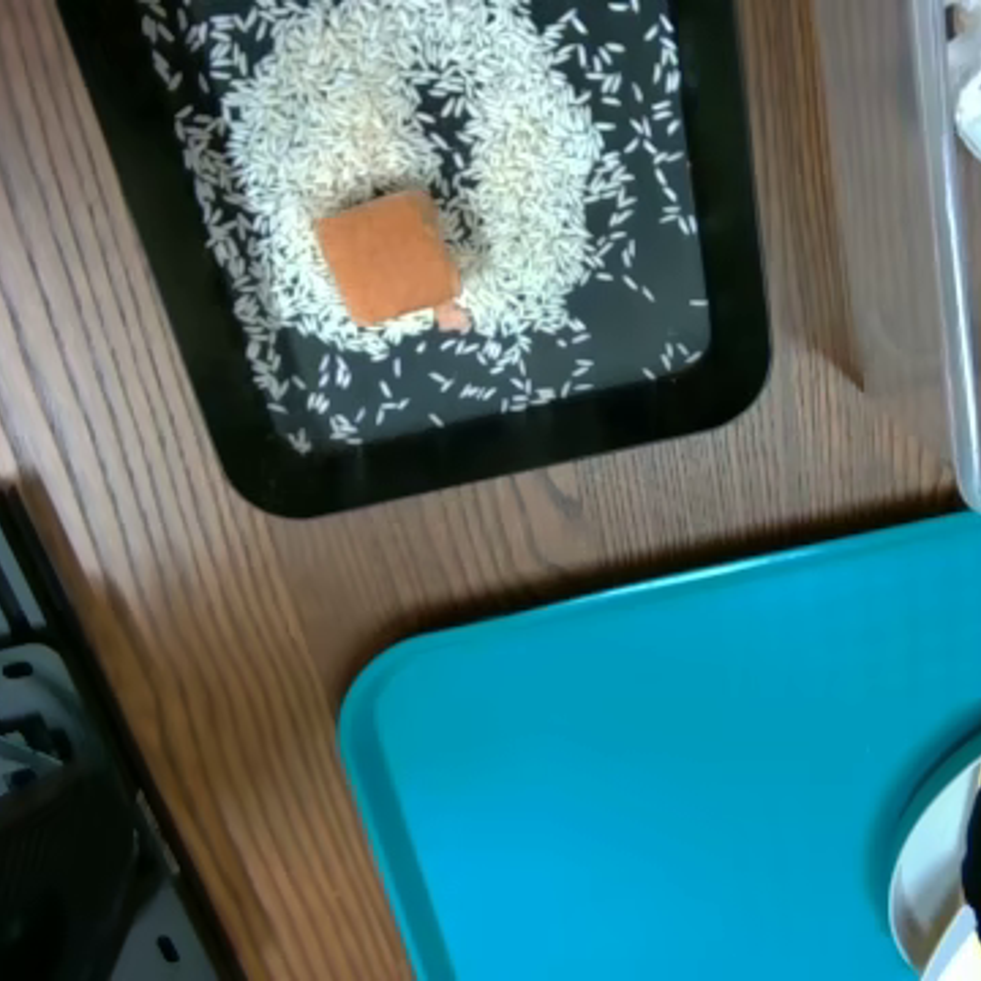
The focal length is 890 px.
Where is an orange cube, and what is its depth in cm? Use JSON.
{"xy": [380, 241], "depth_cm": 28.2}
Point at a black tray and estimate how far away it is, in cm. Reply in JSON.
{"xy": [647, 410], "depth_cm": 33.1}
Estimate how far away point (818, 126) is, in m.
0.31
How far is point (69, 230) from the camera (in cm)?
29.7
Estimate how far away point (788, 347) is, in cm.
33.7
